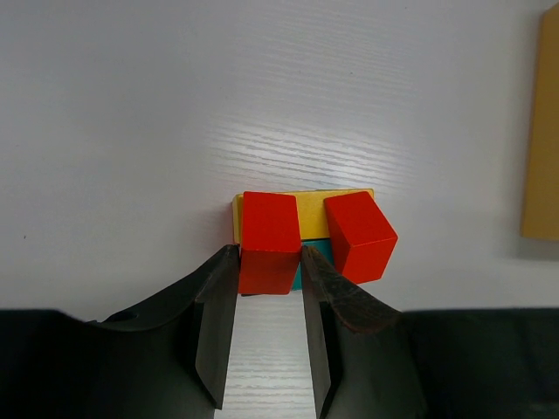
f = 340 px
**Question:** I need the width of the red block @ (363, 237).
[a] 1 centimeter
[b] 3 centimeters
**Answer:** b

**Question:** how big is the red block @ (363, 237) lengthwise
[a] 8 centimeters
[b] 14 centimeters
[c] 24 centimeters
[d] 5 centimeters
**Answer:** d

